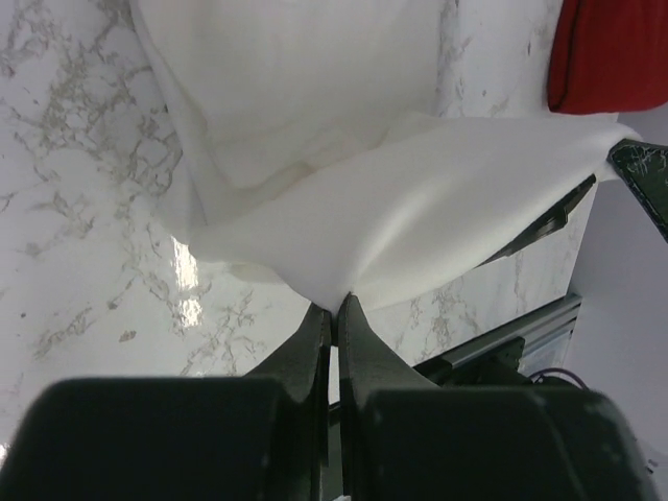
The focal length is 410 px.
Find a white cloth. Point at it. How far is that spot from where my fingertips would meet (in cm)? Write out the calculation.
Where the fingertips would meet: pixel (335, 303), depth: about 14.9 cm
White cloth: pixel (290, 72), depth: about 27.7 cm
Forward = object depth - fingertip depth = 27.7 - 14.9 = 12.8 cm
Right of the fingertips: about -3.2 cm
Down from the fingertips: about -14.1 cm
Distance = sqrt(forward^2 + right^2 + down^2) = sqrt(12.8^2 + (-3.2)^2 + (-14.1)^2) = 19.3 cm
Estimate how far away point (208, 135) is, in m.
0.26
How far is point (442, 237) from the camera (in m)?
0.18
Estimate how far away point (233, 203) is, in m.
0.28
